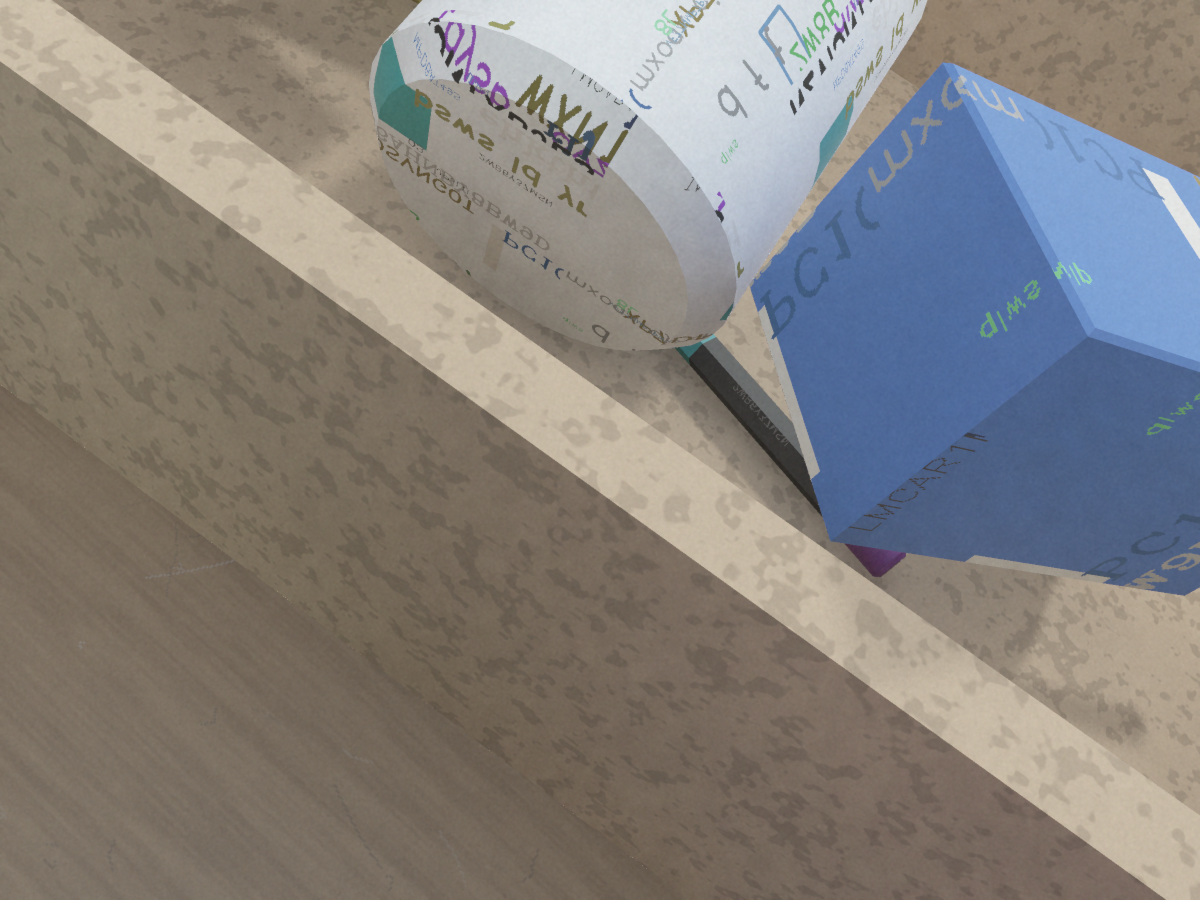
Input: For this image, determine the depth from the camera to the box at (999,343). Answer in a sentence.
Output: The estimated depth of the box at (999,343) from the camera is 0.131 m.
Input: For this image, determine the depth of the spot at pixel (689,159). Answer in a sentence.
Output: The estimated depth of the spot at pixel (689,159) from the camera is 0.166 m.
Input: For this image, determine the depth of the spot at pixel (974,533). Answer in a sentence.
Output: The estimated depth of the spot at pixel (974,533) from the camera is 0.157 m.
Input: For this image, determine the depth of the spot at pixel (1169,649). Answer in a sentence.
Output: The estimated depth of the spot at pixel (1169,649) from the camera is 0.236 m.
